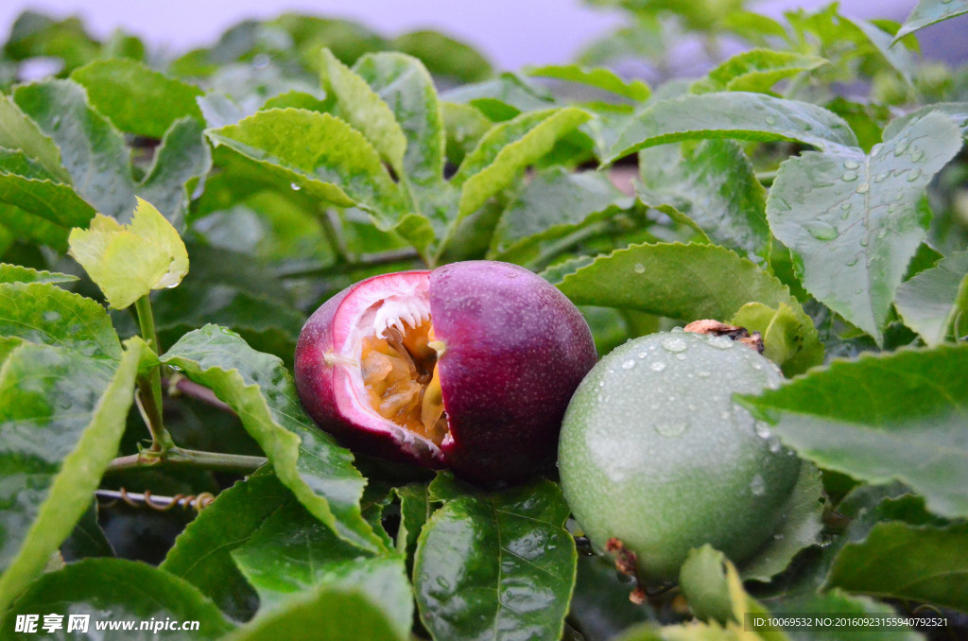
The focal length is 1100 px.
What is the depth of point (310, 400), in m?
0.243
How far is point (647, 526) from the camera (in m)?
0.207
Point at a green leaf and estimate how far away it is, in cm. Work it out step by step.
Position in the image: (687, 289)
Edge pixels: (546, 272), (811, 320)
Apparent size = √((811 - 546)² + (320 - 272)²) = 269 px
True size ≈ 6.2 cm
Distance from the camera = focal length × true size / apparent size = 1100 × 6.2 / 269 = 25.4 cm
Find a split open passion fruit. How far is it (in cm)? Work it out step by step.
Position in the image: (446, 368)
Edge pixels: (295, 365), (589, 368)
Apparent size = √((589 - 295)² + (368 - 365)²) = 294 px
True size ≈ 6.3 cm
Distance from the camera = focal length × true size / apparent size = 1100 × 6.3 / 294 = 23.6 cm
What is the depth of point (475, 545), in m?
0.227
